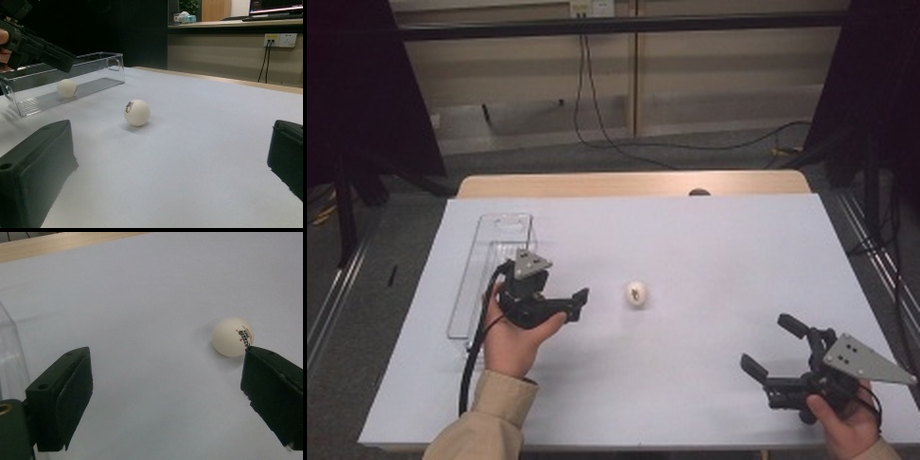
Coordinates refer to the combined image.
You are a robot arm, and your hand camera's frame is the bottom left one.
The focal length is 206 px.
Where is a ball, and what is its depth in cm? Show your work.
Position in the image: (231, 336)
Edges: (232, 317), (232, 356)
Size in the image = 356 - 317 = 39 px
True size ~ 3.7 cm
Distance = focal length * true size / size in the image = 206 * 3.7 / 39 = 19.5 cm
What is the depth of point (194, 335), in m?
0.233
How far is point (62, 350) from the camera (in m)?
0.208
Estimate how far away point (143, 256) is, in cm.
31.6
